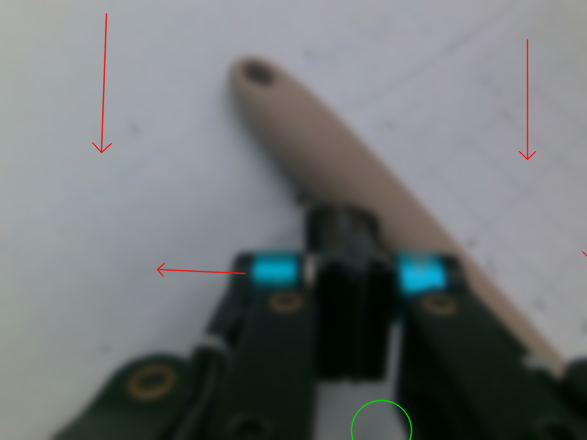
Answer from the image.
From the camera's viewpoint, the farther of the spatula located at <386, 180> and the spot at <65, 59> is the spot at <65, 59>.
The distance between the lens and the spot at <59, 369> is 9.6 cm.
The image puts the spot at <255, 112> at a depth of 10.9 cm.
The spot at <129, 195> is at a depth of 11.5 cm.
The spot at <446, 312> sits 6.7 cm from the camera.
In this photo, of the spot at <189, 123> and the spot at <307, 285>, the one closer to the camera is the spot at <307, 285>.
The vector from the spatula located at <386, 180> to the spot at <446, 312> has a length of 4.0 cm.
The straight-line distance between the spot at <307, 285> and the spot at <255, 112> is 5.4 cm.
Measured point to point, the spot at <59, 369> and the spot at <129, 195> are 4.8 cm apart.
